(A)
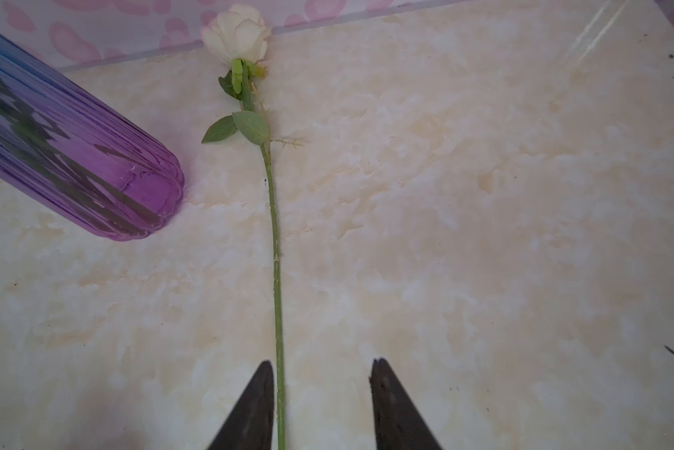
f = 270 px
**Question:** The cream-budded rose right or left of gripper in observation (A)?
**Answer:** left

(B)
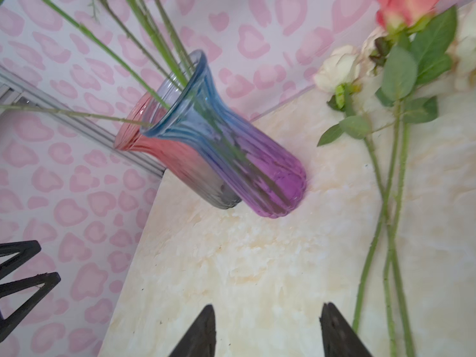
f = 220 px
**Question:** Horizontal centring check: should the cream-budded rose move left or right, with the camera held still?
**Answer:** left

